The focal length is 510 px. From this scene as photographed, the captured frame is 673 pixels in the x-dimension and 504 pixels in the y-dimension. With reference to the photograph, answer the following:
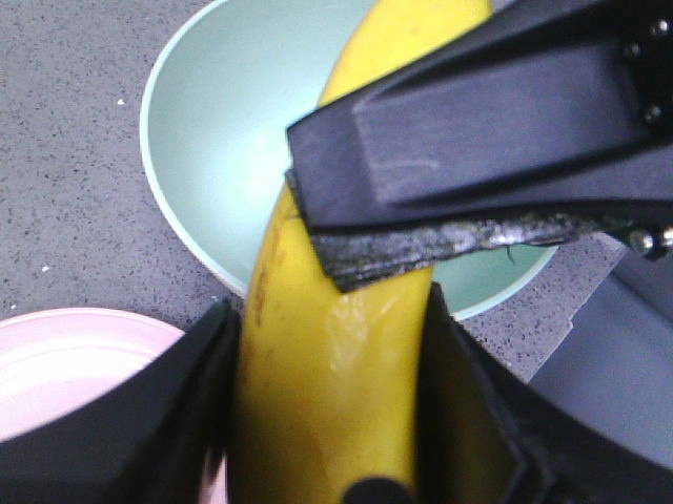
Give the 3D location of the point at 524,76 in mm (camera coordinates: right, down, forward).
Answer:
(34, -28, 94)

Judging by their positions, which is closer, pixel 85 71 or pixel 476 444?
pixel 476 444

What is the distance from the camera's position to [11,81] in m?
0.338

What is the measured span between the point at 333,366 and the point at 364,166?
0.038 meters

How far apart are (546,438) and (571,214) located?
0.042 meters

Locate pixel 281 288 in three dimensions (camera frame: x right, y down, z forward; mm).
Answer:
(-11, 12, 102)

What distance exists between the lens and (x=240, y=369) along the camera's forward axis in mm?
108

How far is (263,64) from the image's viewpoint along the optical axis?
29.1 centimetres

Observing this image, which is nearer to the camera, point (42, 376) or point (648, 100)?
point (648, 100)

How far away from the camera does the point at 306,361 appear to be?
0.098 meters

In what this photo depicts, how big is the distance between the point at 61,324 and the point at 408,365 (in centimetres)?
20.6

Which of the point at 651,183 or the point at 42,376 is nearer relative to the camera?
the point at 651,183

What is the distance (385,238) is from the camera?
9.8cm

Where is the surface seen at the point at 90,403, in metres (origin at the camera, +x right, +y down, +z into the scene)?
(-0.036, 0.026, 0.076)

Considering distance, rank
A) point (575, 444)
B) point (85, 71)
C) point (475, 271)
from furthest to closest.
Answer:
point (85, 71)
point (475, 271)
point (575, 444)

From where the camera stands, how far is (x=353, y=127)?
0.321 ft

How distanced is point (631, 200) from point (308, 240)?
0.058 meters

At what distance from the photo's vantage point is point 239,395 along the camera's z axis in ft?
0.349

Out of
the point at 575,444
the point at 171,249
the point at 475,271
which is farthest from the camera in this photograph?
the point at 171,249

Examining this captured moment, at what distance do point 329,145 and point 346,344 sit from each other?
3.8 centimetres

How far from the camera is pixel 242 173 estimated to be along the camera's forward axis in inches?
11.50

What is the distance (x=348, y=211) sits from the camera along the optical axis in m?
0.097
